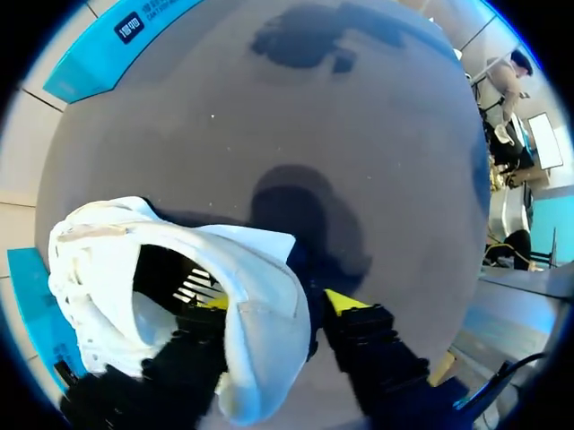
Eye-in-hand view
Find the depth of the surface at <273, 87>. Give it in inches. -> 6.3 in
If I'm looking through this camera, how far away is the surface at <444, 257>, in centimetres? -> 15.8 cm
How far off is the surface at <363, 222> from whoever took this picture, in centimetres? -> 15.7 cm
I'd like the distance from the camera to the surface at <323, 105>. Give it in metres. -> 0.160 m
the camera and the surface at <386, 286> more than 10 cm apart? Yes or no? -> yes
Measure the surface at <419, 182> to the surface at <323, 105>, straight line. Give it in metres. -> 0.126 m
